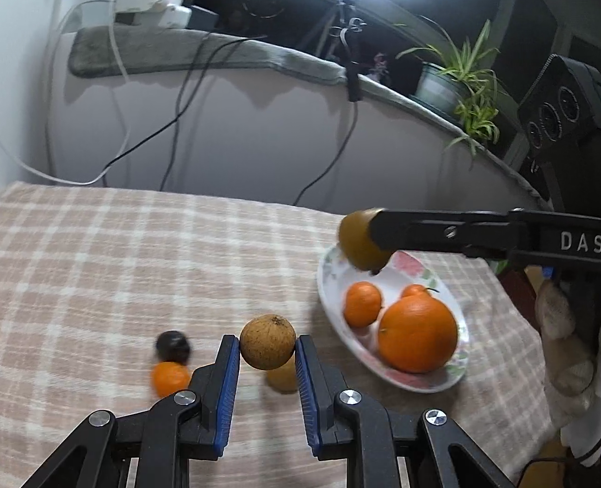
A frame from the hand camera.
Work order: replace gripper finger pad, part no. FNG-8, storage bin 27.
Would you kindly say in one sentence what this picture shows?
A gripper holds a round brown item above a checked cloth, while another arm holds a similar item near a plate of orange fruit.
What depth would a depth sensor at the camera report for the plate @ x=331, y=287 in inches?
9.6
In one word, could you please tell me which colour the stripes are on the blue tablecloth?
Beige
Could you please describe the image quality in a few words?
Slightly soft and grainy
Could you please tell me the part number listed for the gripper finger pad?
FNG-8
